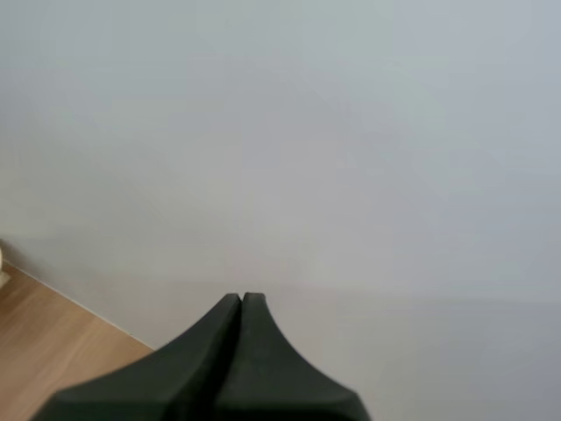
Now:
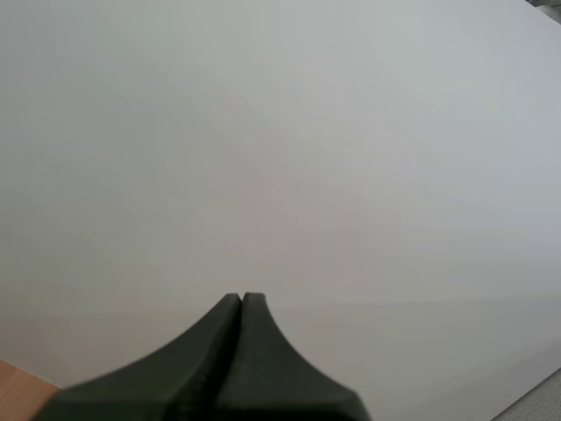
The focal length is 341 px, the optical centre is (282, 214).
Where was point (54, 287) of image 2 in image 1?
[109, 240]
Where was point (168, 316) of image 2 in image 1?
[244, 286]
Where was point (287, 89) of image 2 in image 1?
out of view
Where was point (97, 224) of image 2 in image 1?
[137, 161]
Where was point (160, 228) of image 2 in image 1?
[222, 167]
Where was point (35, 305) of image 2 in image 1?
[96, 258]
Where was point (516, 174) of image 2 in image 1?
out of view
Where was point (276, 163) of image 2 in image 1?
[436, 29]
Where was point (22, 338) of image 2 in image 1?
[95, 289]
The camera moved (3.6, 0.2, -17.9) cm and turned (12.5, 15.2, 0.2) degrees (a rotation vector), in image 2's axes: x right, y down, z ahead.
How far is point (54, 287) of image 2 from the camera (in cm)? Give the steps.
Same point in image 1: (109, 240)
Lens distortion: small
Without the rotation = (109, 240) rotated by (-12.5, -15.2, -0.2) degrees = (-39, 333)
Shift in x = -39 − 54 = -93 px
Pixels from centre = -39 − 282 = -321 px
Depth = (focal length × move right − pixels from centre × move ahead) / shift = (341 × 3.6 − (-321) × (-17.9)) / (-93) = (1227.6 − 5745.9) / (-93) = -4518.3 / (-93) = 48.6 cm
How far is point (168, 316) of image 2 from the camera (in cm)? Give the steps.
Same point in image 1: (244, 286)
Lens distortion: small
Without the rotation = (244, 286) rotated by (-12.5, -15.2, -0.2) degrees = (140, 378)
Shift in y = 378 − 316 = 62 px
Pixels from centre = 378 − 214 = 164 px
Depth = (focal length × move down − pixels from centre × move ahead) / shift = (341 × 0.2 − 164 × (-17.9)) / 62 = (68.2 − (-2935.6)) / 62 = 3003.8 / 62 = 48.4 cm
